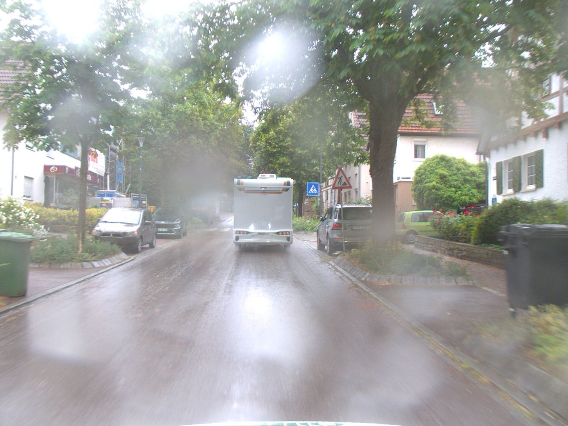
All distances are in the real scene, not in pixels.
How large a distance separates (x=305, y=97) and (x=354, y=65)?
769 cm

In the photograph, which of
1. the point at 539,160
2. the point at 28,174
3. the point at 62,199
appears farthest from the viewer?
the point at 62,199

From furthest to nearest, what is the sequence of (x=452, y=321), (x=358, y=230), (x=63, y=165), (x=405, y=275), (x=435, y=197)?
(x=63, y=165) > (x=435, y=197) > (x=358, y=230) > (x=405, y=275) > (x=452, y=321)

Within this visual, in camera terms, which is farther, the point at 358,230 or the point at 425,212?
the point at 425,212

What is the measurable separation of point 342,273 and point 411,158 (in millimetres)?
22394

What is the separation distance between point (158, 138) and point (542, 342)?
30.7m

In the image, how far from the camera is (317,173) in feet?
150

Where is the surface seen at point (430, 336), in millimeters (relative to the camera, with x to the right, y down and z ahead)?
(1833, 1470, 7223)

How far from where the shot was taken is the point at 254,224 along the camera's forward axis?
68.7 feet

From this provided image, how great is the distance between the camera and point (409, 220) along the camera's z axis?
26.8m

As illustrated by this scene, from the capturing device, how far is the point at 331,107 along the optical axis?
2039 cm

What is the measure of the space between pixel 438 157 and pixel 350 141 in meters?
10.5

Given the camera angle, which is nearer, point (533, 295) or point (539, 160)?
point (533, 295)

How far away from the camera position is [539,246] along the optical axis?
7544mm

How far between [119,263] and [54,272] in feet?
9.12

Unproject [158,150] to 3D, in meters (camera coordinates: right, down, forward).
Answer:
(-8.08, -3.82, 36.57)

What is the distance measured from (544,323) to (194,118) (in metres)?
26.7

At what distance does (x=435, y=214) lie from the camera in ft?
78.7

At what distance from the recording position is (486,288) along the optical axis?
38.1 ft

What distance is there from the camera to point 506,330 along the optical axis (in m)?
6.52

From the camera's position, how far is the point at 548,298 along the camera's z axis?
7568 millimetres

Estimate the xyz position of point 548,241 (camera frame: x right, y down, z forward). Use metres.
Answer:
(3.43, 0.36, 7.53)

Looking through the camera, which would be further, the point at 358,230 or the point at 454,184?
the point at 454,184
